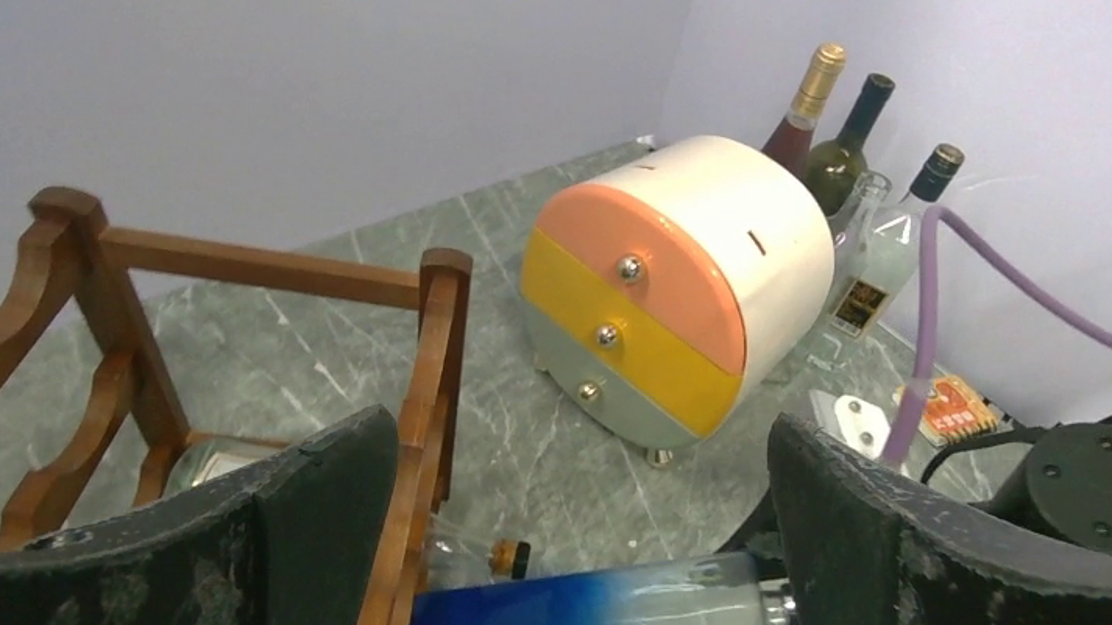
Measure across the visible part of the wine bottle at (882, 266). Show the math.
Physical span ≈ 21.5 cm
Endpoints: (850, 334), (940, 145)
Apparent span = √((940 - 850)² + (334 - 145)²) = 209 px
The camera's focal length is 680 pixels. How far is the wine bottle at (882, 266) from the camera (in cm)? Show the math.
Distance from the camera = focal length × physical span / apparent span = 680 × 21.5 / 209 = 70.0 cm
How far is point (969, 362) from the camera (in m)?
0.871
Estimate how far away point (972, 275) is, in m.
0.822
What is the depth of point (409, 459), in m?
0.313
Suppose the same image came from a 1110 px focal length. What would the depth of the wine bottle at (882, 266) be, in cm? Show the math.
Distance from the camera = focal length × physical span / apparent span = 1110 × 21.5 / 209 = 114.2 cm
